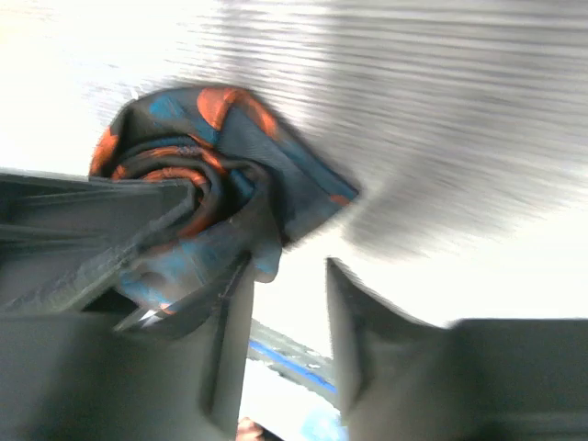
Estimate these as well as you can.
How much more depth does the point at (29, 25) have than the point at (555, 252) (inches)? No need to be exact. 2
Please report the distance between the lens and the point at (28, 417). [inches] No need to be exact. 1
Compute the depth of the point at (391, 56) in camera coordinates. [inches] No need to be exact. 3
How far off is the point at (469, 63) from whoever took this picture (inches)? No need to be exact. 3
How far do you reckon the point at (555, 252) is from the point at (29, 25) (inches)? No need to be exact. 9
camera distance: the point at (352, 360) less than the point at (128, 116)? yes
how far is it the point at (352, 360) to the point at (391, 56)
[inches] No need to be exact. 3
